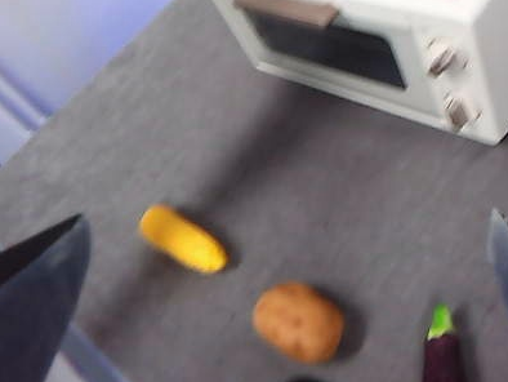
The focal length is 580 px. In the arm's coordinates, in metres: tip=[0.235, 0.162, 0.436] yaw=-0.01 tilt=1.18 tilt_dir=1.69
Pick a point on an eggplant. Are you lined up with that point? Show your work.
Eggplant: at (444, 380)
Going straight down, the gripper lands: below the image
Error right in the image ≈ 0.006 m
Error up in the image ≈ 0.110 m
Image right, in the arm's axes = (cos(yaw), sin(yaw)) = (cos(-0.01), sin(-0.01)) = (1.000, -0.010)
Image up, in the arm's axes = (-sin(yaw), cos(yaw)) = (0.010, 1.000)
Move = error right × image right + error up × image up = 0.006 × (1.000, -0.010) + 0.110 × (0.010, 1.000) = (0.007, 0.110) m
Goal = tip + move = (0.235, 0.162) + (0.007, 0.110) = (0.242, 0.272) m
Distance to move = √(0.007² + 0.110²) = 0.110 m
Lined up (within 0.02 m)? 0.110 ≥ 0.02, so no
